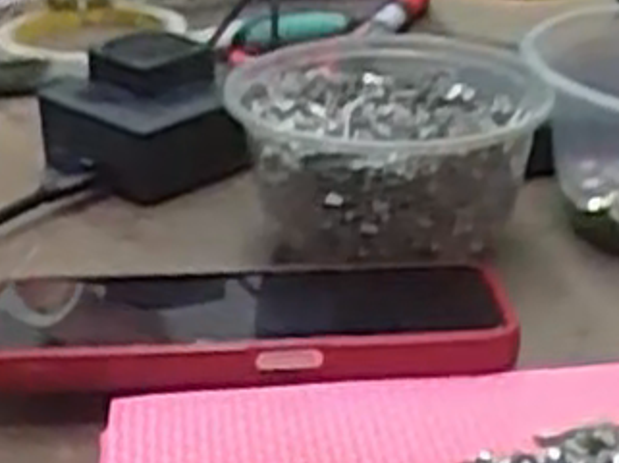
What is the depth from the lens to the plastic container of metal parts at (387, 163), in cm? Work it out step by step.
Edges: (223, 103), (553, 103)
True size parallel to the image plane ≈ 12.2 cm
Size in the image = 553 - 223 = 330 px
Focal length ≈ 1430 px
Depth = focal length × true size / size in the image = 1430 × 12.2 / 330 = 52.9 cm
